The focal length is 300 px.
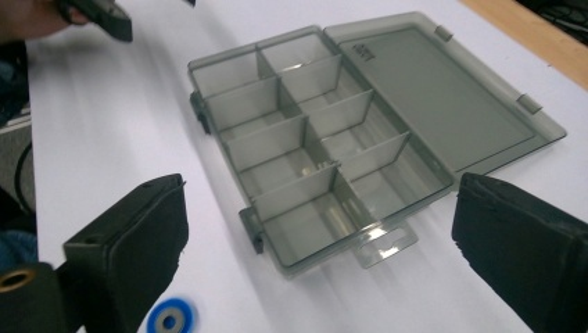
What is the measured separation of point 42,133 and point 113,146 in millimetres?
69

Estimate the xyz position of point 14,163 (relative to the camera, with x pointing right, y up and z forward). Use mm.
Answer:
(-916, 11, 983)

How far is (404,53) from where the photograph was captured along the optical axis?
0.331 meters

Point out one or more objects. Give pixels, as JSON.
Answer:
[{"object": "small blue ring", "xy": [171, 319]}]

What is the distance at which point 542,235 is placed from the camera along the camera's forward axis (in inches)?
2.45

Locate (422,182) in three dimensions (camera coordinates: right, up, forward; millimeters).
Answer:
(106, -13, 248)

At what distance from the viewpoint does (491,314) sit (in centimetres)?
19.9

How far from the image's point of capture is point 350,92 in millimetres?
290

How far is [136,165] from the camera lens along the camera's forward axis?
0.255 metres

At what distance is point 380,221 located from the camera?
0.187 m

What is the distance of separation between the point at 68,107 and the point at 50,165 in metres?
0.066

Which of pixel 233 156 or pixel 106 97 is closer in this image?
pixel 233 156

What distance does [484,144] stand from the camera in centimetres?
26.8

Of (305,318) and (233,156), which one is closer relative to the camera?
(305,318)

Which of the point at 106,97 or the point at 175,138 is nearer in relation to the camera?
the point at 175,138

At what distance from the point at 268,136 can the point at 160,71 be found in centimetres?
16.6

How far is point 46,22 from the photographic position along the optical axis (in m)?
0.280

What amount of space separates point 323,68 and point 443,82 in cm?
13.3
